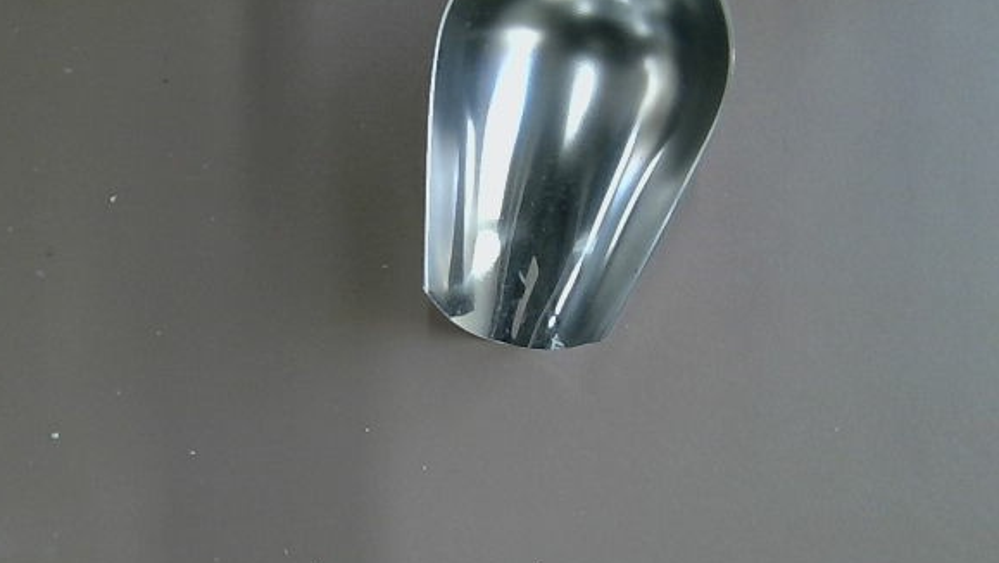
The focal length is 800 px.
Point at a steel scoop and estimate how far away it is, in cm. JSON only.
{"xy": [584, 57], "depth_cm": 27.7}
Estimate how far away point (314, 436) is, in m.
0.312
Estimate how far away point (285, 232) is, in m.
0.308
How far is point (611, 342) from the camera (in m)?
0.306
